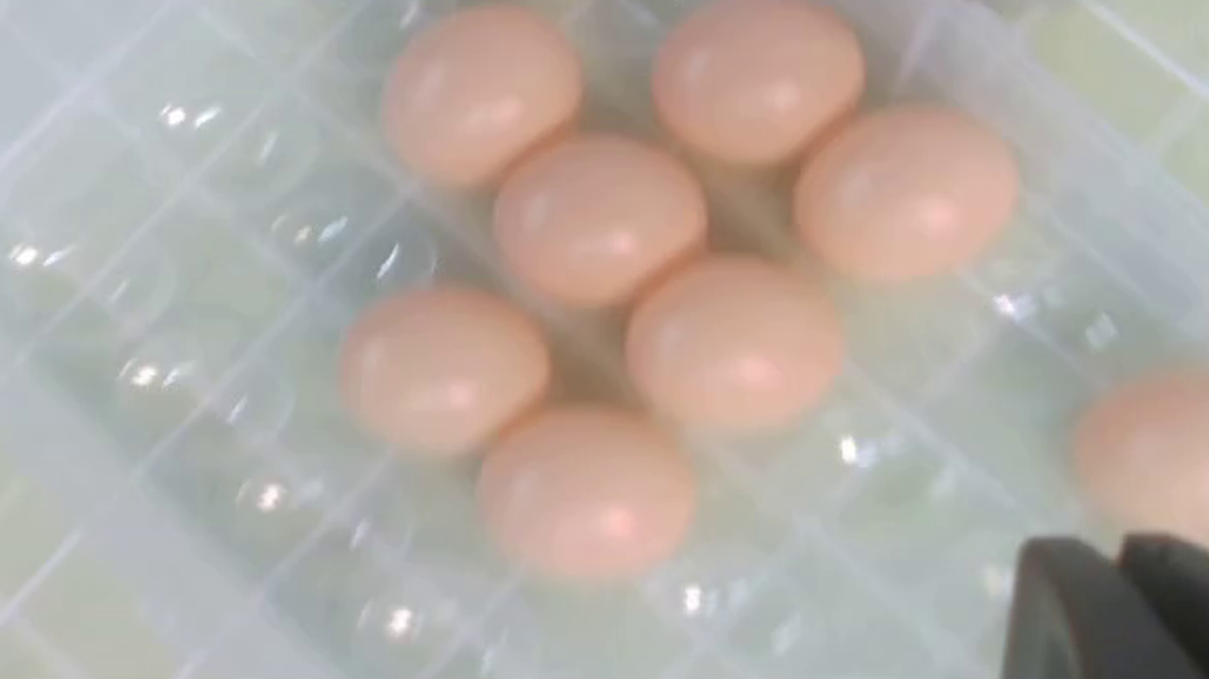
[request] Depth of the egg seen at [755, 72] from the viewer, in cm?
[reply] 31.6 cm.
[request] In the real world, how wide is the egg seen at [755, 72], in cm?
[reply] 4.8 cm.
